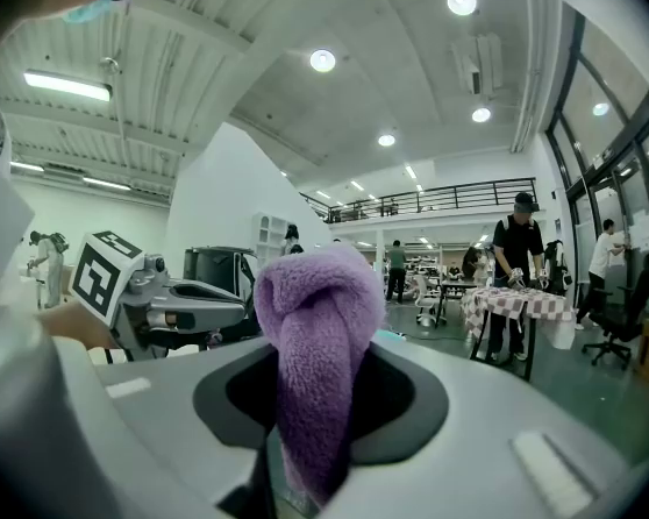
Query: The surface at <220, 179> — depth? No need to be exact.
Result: Approx. 271 cm
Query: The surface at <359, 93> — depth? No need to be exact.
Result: Approx. 389 cm
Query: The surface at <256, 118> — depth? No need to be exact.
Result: Approx. 507 cm
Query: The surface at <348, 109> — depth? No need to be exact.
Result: Approx. 456 cm
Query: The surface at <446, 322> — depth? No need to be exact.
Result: Approx. 265 cm
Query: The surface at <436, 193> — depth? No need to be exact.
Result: Approx. 500 cm
